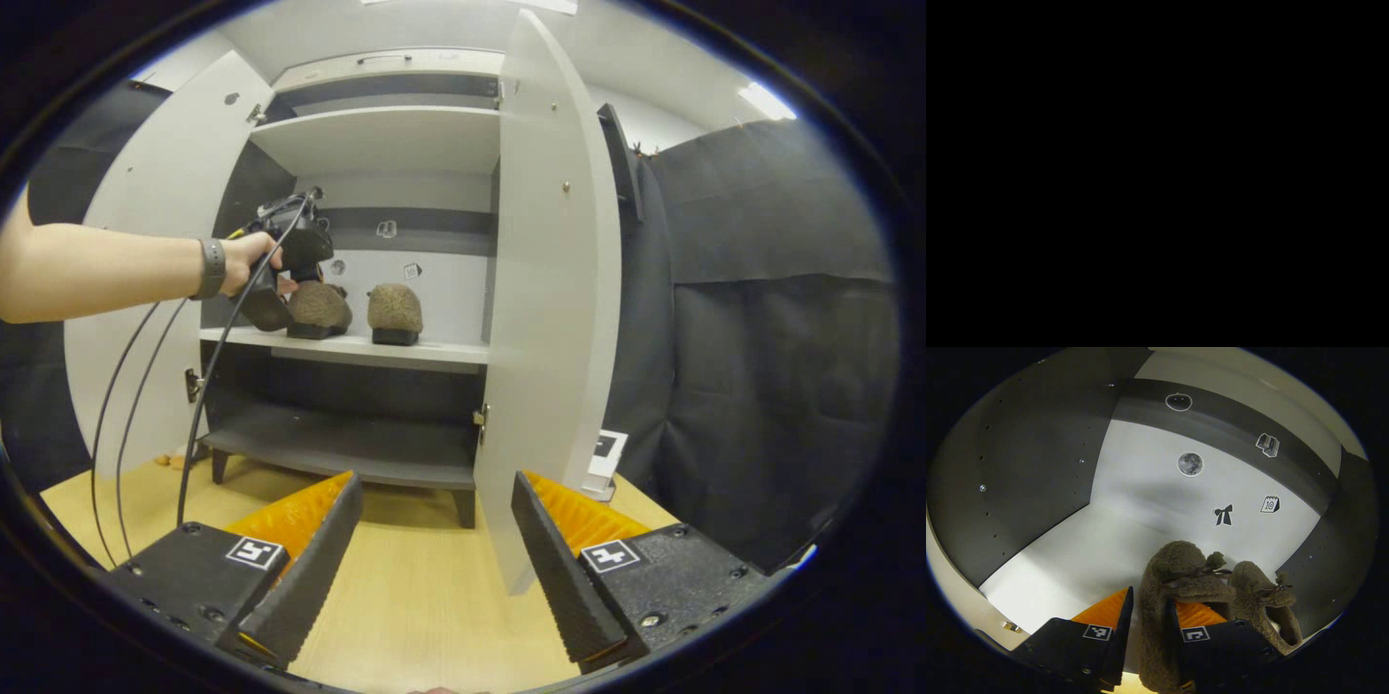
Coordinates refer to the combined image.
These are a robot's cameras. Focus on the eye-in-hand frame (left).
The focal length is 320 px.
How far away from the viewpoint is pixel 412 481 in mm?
362

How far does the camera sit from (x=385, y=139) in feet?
1.487

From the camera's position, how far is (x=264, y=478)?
1.443ft

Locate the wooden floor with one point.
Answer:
(417, 597)

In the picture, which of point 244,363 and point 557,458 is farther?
point 244,363

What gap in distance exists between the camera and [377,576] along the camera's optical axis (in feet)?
0.900

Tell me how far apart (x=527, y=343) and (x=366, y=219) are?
545 mm

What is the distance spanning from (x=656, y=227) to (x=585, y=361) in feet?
3.565

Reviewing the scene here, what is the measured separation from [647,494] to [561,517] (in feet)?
4.032

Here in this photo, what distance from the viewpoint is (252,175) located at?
16.07 inches

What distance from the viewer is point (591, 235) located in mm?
143

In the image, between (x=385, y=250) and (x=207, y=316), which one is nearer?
(x=207, y=316)

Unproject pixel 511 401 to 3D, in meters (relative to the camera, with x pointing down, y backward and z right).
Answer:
(0.055, -0.269, 0.044)

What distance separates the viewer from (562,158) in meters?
0.167

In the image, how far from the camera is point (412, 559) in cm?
32.0

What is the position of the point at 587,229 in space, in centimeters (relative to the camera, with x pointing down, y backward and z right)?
(-7.2, -14.7, 6.8)

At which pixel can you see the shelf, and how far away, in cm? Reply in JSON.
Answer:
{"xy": [358, 347], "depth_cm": 37.5}

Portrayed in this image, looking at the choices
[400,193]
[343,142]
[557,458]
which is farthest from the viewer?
[400,193]

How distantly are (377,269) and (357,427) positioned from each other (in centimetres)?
37.3
